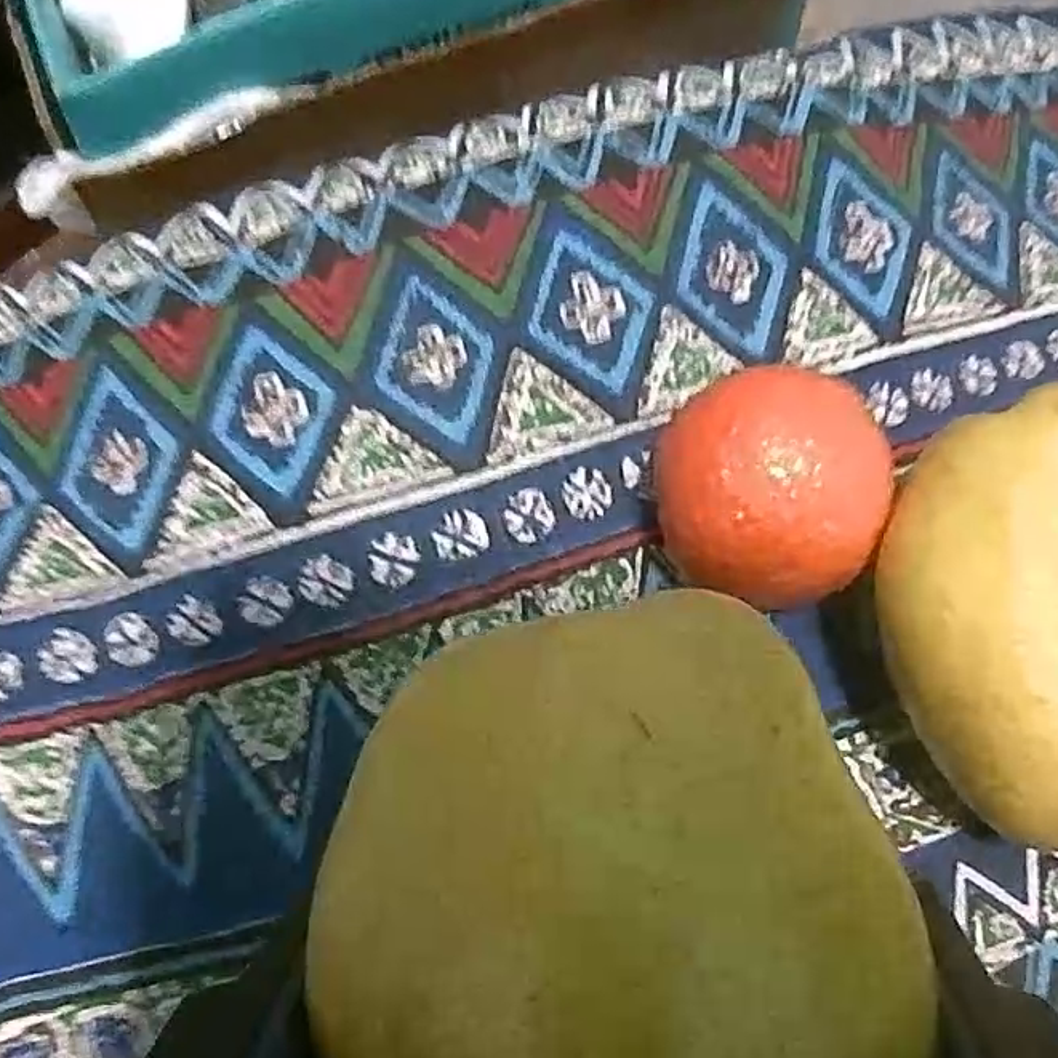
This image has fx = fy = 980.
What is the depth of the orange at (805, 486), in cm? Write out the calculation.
Real span ≈ 4.2 cm
Opposite edges: (655, 486), (892, 486)
Span in pixels = 892 - 655 = 237 px
Depth = focal length * real span / span in pixels = 980 * 4.2 / 237 = 17.4 cm
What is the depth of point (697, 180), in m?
0.21
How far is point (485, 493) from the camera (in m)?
0.20
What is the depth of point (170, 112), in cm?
29.2
